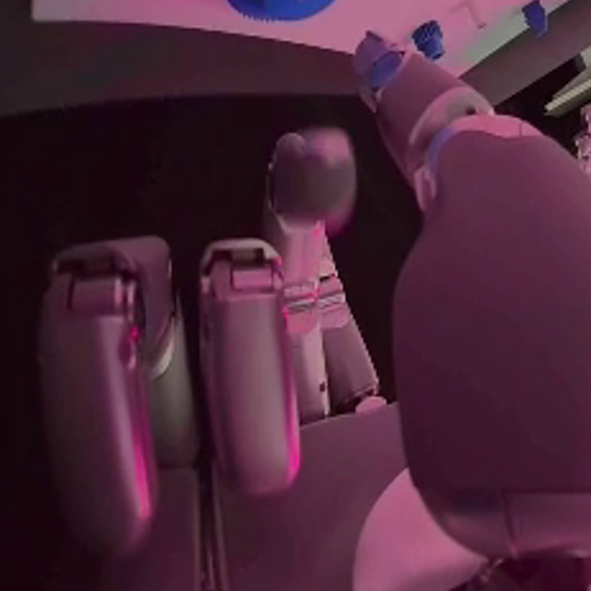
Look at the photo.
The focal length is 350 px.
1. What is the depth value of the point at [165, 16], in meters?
0.128 m
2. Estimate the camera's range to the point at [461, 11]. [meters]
0.198 m
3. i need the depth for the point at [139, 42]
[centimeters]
13.6 cm
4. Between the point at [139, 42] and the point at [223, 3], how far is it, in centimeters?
4.2 cm
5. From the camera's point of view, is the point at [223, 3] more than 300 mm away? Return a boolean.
false
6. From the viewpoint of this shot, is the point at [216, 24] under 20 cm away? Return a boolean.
true
